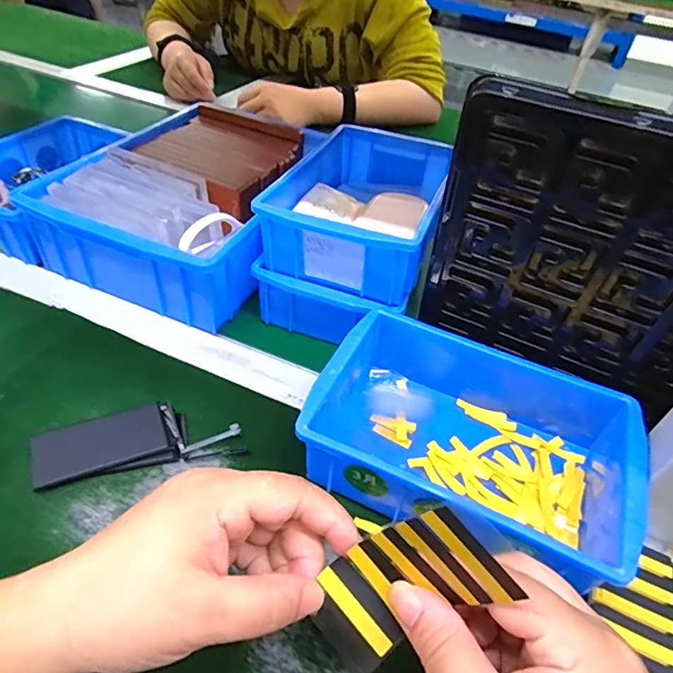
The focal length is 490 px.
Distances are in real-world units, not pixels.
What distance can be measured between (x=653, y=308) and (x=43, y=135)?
0.636m

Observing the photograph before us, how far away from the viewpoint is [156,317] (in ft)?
1.438

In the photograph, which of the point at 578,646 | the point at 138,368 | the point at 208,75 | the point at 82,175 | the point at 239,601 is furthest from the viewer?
the point at 208,75

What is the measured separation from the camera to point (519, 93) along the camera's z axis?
0.242m

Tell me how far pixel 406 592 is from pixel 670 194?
0.232 m

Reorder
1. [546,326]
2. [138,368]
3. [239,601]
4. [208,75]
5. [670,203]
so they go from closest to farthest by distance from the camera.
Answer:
[239,601] → [670,203] → [546,326] → [138,368] → [208,75]

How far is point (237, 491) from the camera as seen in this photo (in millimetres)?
194

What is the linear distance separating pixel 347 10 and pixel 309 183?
56.2cm

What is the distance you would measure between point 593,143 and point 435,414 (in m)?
0.211

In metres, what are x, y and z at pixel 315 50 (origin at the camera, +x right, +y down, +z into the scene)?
(-0.037, -0.510, 0.876)

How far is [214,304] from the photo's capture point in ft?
1.379

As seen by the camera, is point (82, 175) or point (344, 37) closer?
point (82, 175)

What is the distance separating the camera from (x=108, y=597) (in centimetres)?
16.7

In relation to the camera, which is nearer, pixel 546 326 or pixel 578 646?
pixel 578 646

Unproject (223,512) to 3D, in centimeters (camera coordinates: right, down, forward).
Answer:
(-4.4, 6.8, 19.0)

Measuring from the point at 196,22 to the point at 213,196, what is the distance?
69.6 cm

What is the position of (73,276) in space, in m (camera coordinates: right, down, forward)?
(-0.254, -0.058, 0.473)

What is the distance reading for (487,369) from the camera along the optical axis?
38.7 centimetres

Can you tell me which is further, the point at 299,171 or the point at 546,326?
the point at 299,171

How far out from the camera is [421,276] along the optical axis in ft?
1.189

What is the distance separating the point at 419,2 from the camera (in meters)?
0.792

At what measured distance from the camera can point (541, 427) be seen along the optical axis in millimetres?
370
